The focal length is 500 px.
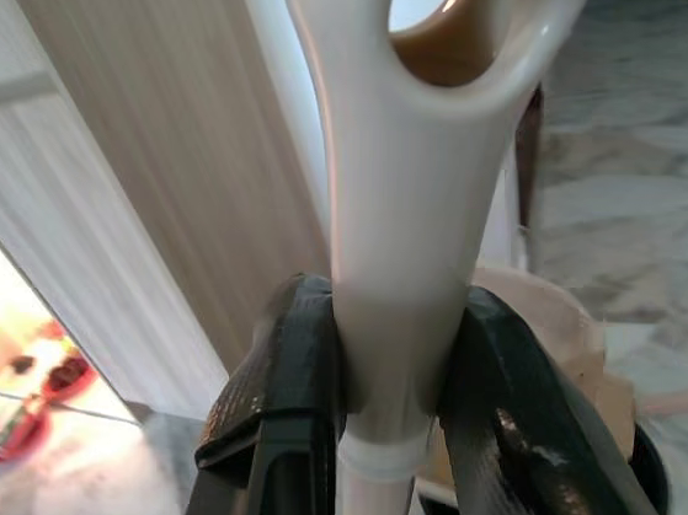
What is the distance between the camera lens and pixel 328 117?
0.203 feet

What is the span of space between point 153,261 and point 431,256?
0.783 meters

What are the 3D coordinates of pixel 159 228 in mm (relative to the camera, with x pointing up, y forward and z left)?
(45, 772, 281)

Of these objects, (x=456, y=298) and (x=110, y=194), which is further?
(x=110, y=194)

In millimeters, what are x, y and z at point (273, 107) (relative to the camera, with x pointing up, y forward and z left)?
(303, 1028, 142)

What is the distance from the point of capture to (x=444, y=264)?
0.068 m

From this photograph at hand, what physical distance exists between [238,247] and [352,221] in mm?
882

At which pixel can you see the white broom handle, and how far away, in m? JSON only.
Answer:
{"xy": [403, 219], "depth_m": 0.064}

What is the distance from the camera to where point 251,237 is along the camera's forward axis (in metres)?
0.964

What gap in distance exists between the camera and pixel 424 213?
0.063 metres

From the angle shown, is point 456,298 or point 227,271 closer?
point 456,298

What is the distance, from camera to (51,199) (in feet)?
2.583

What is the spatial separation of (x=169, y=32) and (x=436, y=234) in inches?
33.77

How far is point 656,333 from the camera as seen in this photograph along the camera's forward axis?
1.035 m

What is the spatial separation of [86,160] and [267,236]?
38.3cm

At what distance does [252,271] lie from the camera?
969mm

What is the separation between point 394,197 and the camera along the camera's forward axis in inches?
2.46

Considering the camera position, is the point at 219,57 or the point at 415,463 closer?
the point at 415,463
